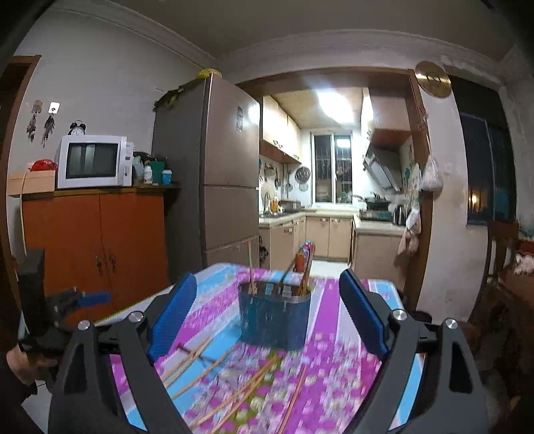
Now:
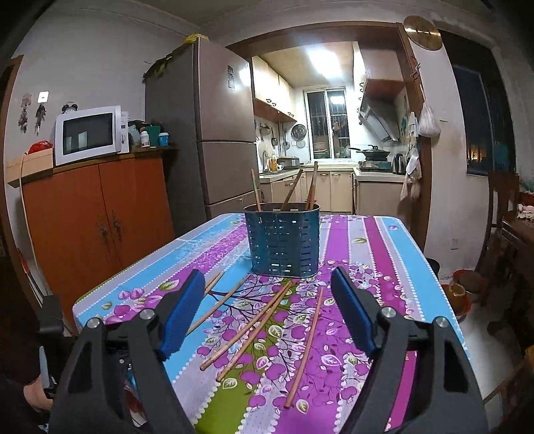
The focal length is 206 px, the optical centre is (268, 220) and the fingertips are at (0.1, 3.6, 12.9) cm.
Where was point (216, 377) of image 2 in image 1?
out of view
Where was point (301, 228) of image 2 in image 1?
[290, 313]
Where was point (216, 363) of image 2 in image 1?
[202, 425]
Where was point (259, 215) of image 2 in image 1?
[250, 297]
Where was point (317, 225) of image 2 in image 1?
[307, 306]
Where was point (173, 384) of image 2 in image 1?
out of view
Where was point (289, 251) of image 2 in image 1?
[277, 331]
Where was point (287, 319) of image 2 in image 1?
[269, 394]
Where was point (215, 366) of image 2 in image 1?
[201, 428]
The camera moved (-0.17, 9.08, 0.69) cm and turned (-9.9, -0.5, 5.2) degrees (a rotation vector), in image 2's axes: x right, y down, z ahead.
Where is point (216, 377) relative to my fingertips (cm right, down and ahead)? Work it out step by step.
In image 1: out of view, so can't triangulate
Depth by eye ≈ 19.5 cm
Right of the camera ≈ -6.5 cm
Down from the camera ≈ 19.5 cm
Offset = (right, down, depth) - fingertips = (-6.5, 19.5, 19.5) - (0.1, 3.6, 12.9) = (-6.6, 15.9, 6.6) cm
Between the fingers? no
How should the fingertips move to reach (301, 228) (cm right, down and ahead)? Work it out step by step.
In image 1: (290, 313)
Lens distortion: too large to triangulate
Depth by eye ≈ 36.9 cm
Right of the camera ≈ 6.1 cm
Down from the camera ≈ 1.4 cm
Offset = (right, down, depth) - fingertips = (6.1, 1.4, 36.9) - (0.1, 3.6, 12.9) = (6.0, -2.2, 24.0) cm
Between the fingers? no
